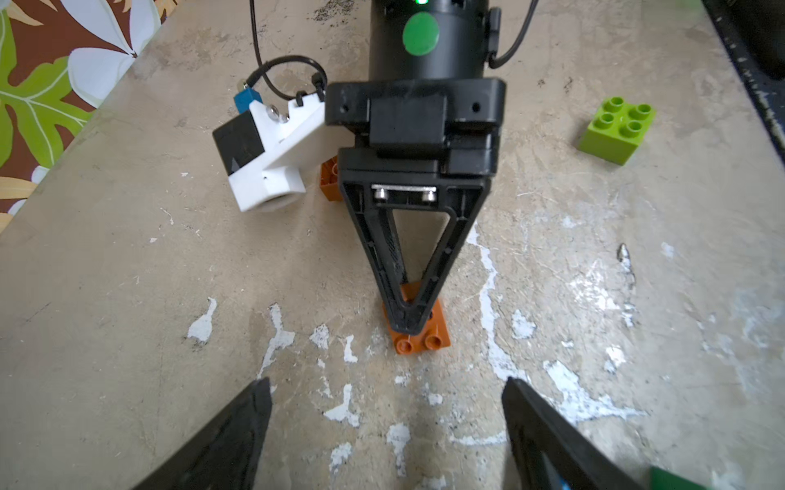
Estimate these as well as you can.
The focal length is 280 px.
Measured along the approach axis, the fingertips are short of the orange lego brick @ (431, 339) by 5 centimetres.
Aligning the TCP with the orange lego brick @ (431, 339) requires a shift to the right.
